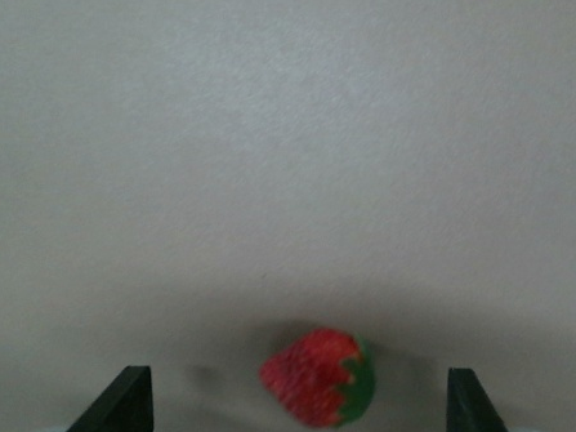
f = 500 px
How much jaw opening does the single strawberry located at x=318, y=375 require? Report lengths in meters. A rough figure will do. 0.03
